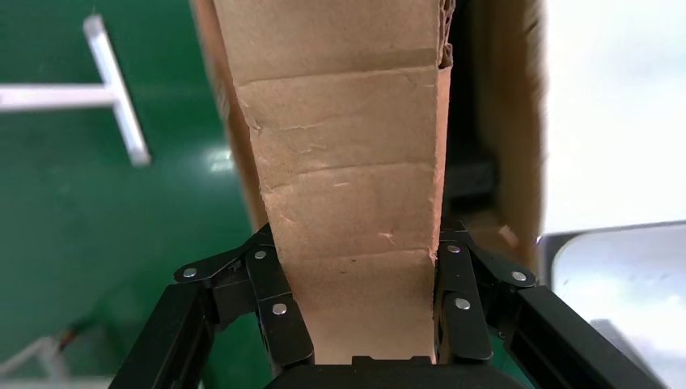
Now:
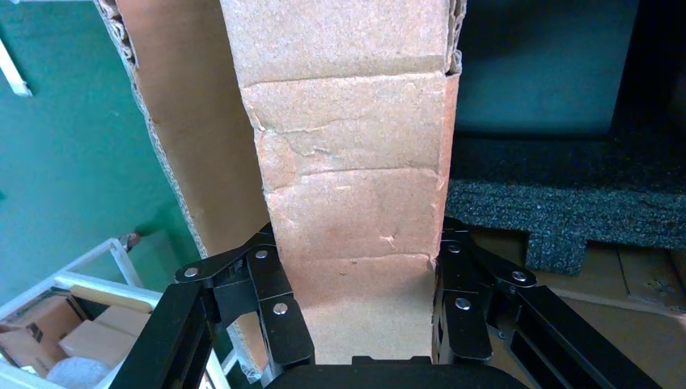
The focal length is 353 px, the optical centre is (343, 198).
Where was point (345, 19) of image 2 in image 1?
moved
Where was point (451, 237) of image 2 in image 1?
on the gripper
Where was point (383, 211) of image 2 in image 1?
moved
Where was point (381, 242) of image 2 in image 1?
moved
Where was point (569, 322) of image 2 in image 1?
on the gripper
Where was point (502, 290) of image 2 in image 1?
on the gripper
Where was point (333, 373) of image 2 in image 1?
on the gripper
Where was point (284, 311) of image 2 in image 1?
on the gripper
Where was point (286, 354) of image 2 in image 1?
on the gripper
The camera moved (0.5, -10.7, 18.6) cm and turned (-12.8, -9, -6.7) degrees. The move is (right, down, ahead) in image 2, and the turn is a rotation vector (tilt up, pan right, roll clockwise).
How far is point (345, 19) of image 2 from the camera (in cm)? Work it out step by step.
Match in image 1: it moved, so can't triangulate
Depth by eye ≈ 8.6 cm
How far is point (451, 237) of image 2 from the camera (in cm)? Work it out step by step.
Match in image 1: it moves with the camera, so can't triangulate
Depth by eye ≈ 13.7 cm
